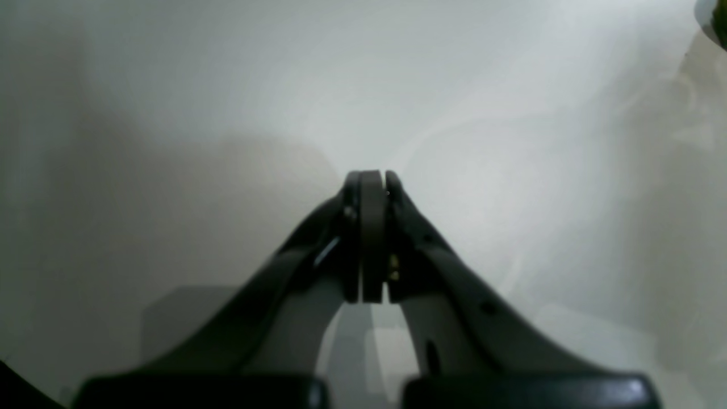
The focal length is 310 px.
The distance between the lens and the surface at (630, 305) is 13 cm.
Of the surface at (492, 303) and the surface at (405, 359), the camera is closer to the surface at (492, 303).
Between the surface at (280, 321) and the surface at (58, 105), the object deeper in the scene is the surface at (58, 105).
